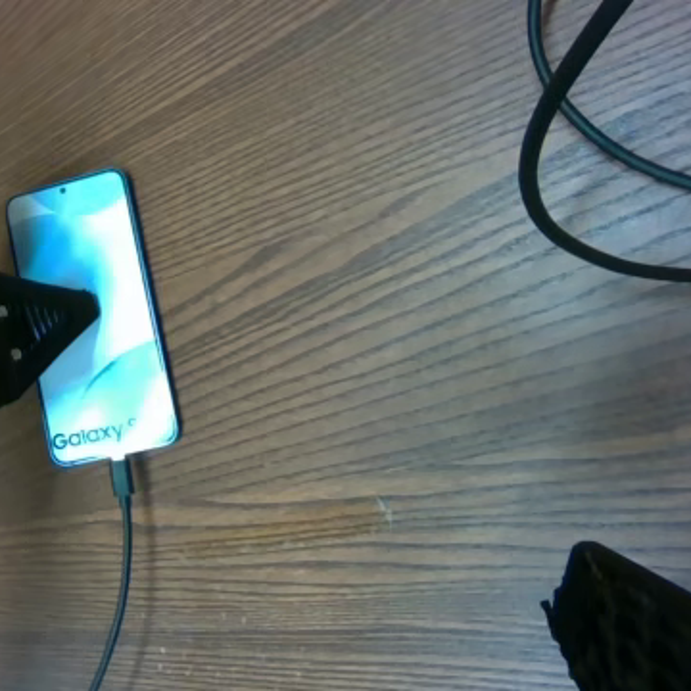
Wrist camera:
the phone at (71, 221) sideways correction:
Left: 11.4cm
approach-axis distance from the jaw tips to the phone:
29.4cm
